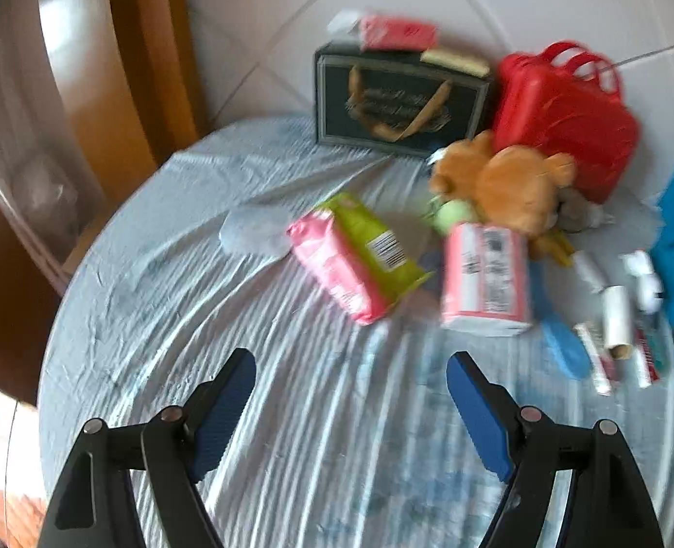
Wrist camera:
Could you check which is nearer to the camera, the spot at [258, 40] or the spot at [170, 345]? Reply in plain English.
Going with the spot at [170, 345].
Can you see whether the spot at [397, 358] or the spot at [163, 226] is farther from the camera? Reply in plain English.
That's the spot at [163, 226].
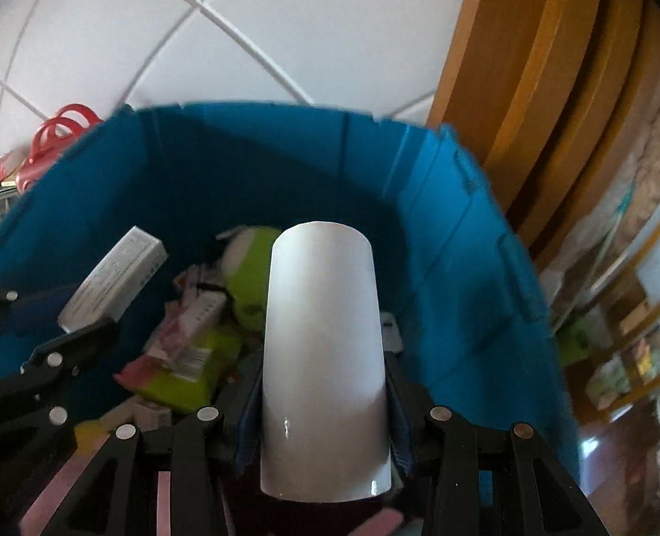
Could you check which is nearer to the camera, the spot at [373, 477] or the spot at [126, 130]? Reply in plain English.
Going with the spot at [373, 477].
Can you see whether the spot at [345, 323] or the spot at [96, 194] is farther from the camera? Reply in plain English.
That's the spot at [96, 194].
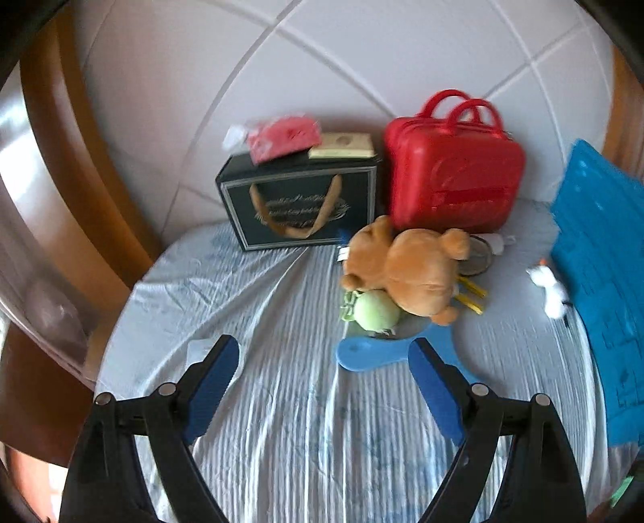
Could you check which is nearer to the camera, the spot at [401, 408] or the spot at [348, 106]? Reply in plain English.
Going with the spot at [401, 408].
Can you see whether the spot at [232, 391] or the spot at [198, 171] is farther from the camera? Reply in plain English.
That's the spot at [198, 171].
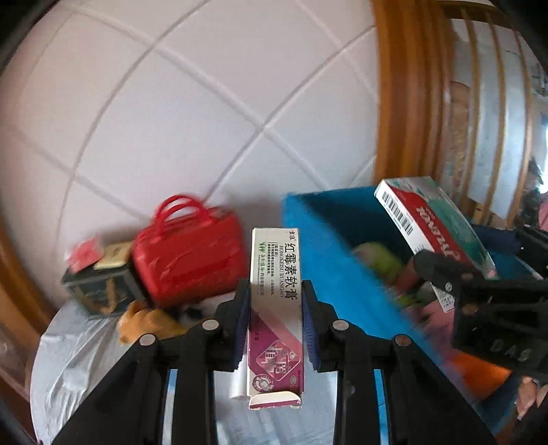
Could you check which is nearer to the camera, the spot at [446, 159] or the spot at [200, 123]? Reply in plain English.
Going with the spot at [200, 123].
